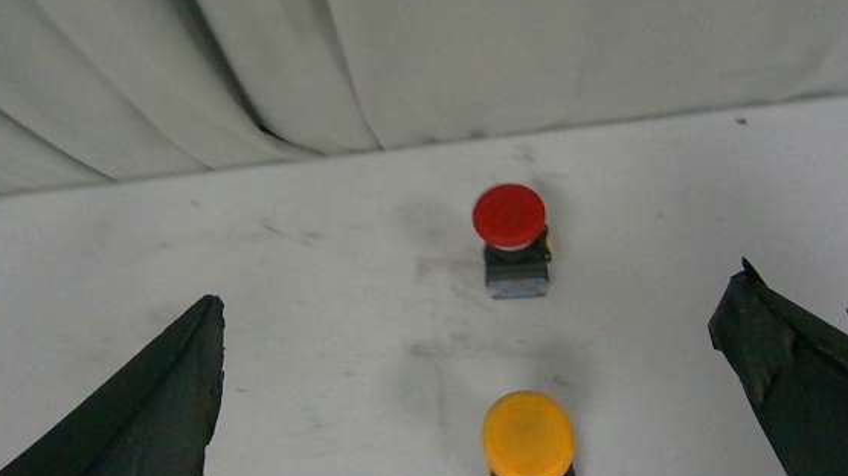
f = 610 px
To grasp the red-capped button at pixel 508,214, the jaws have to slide right.
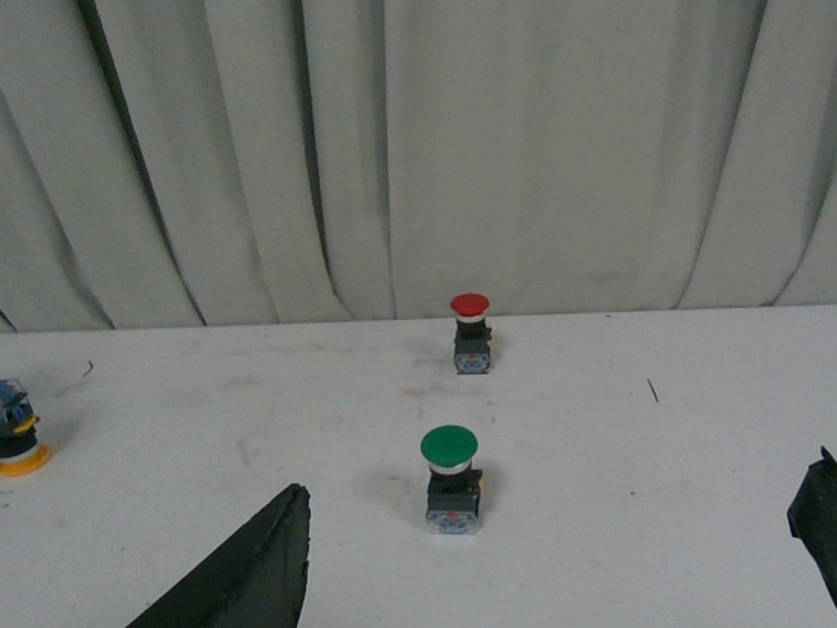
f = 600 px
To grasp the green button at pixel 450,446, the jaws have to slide left.
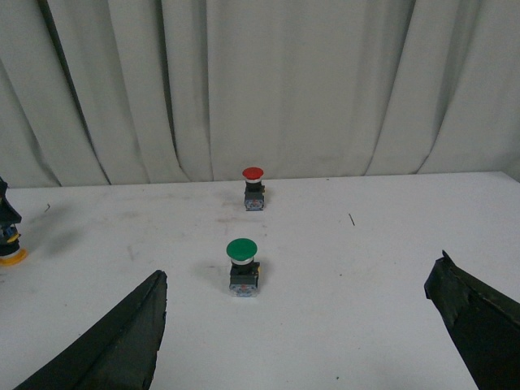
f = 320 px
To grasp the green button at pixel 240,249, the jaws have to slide left.
